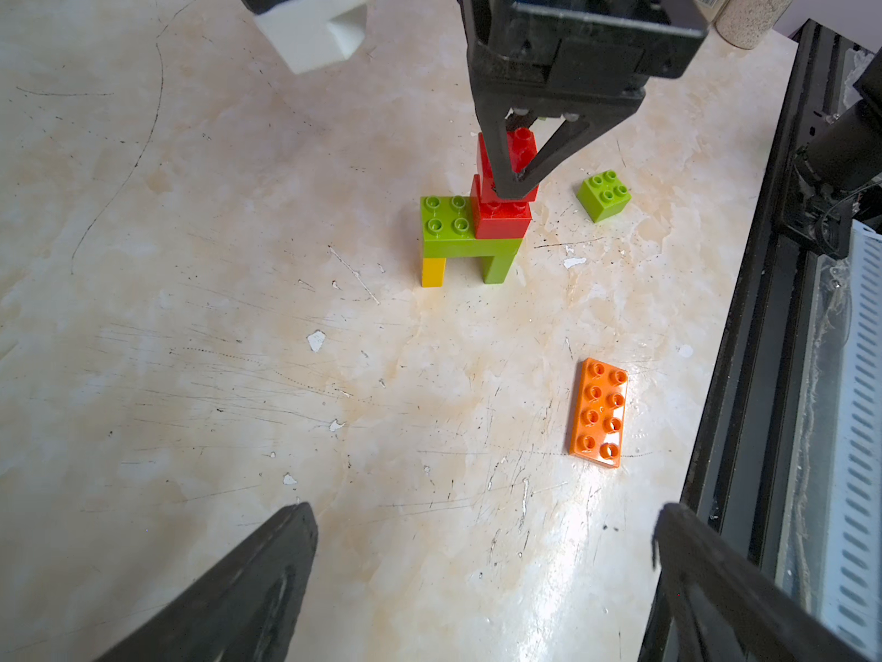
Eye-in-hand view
The yellow leg within 5 inches of the fingers' ends? Answer yes or no.
No.
